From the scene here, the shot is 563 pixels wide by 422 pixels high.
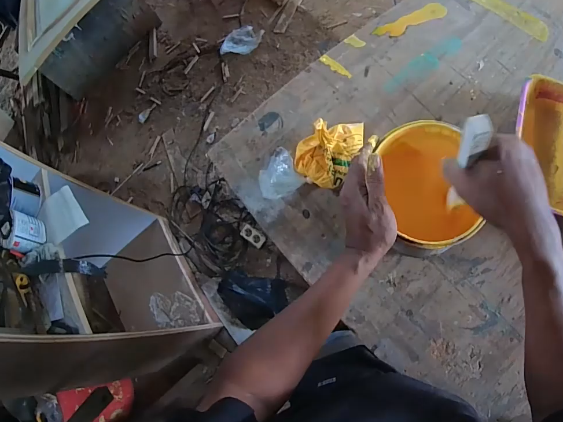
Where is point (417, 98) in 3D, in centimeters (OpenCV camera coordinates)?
(27.1, -23.2, 66.1)

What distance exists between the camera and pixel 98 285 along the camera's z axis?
1.72 meters

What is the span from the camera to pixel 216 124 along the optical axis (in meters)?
1.72

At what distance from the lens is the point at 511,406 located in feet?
1.60

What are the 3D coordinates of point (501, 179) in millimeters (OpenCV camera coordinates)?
(199, -27, 279)

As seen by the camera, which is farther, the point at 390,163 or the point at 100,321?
the point at 100,321

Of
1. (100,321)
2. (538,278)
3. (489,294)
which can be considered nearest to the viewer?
(538,278)

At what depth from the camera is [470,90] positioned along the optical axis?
2.064 ft

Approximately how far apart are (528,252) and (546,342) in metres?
0.11

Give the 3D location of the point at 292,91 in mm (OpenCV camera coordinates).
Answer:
(17, -256, 744)

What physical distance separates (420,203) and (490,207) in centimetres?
25.9

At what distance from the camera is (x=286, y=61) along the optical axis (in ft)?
5.50

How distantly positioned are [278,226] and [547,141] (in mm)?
566

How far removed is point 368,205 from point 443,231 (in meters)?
0.18

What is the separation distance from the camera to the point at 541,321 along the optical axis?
273mm

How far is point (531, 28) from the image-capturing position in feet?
2.00

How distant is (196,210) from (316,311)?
128.9cm

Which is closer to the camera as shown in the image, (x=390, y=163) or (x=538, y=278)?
(x=538, y=278)

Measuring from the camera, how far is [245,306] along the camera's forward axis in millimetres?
1432

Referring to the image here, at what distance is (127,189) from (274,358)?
66.92 inches

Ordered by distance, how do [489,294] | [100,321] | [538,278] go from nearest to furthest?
[538,278] → [489,294] → [100,321]

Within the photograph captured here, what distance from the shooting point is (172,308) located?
1511 mm
